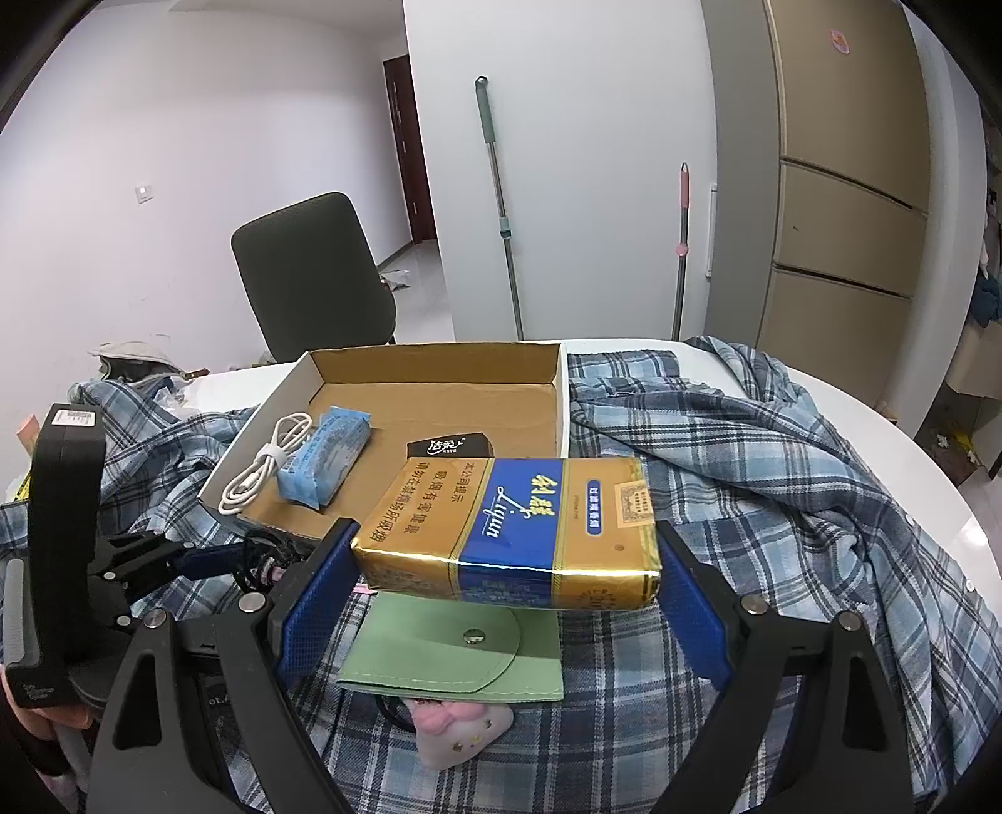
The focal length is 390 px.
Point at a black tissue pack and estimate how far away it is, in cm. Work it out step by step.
Pixel: (448, 446)
Opposite edges: (407, 446), (491, 445)
Size in the image = √((491 − 407)² + (446 − 445)²) = 84 px
Real size ≈ 5.1 cm
Depth = focal length × real size ÷ size in the image = 390 × 5.1 ÷ 84 = 23.7 cm
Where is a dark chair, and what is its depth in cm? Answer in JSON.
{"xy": [314, 276], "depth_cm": 89.6}
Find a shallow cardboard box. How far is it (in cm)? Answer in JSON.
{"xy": [439, 370], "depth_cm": 32.6}
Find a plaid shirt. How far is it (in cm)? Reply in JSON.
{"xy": [752, 501], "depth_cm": 21.1}
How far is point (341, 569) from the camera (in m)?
0.093
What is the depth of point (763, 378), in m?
0.287
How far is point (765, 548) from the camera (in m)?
0.179
